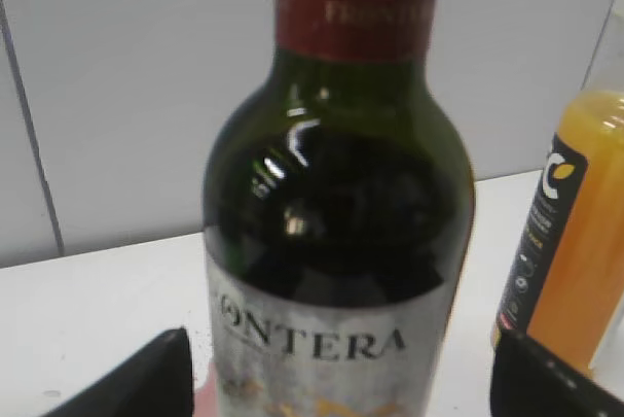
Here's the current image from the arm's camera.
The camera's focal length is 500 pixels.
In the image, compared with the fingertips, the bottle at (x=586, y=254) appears higher.
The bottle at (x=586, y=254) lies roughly 138 millimetres from the fingertips.
